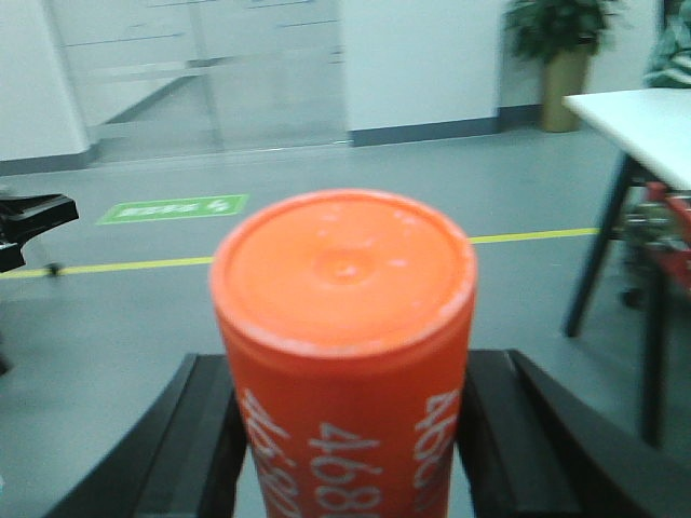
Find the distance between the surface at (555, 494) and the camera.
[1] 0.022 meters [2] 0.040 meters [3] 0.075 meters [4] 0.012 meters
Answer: 3
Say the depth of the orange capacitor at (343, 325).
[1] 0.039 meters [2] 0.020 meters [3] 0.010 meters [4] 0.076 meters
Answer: 4
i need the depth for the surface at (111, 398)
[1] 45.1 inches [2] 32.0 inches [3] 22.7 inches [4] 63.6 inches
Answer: 4
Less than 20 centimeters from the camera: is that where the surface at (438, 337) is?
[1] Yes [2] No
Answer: 1
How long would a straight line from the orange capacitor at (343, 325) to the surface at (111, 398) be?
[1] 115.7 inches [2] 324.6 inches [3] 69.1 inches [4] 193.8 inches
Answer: 3
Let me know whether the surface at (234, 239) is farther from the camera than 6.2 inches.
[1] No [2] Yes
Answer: 1
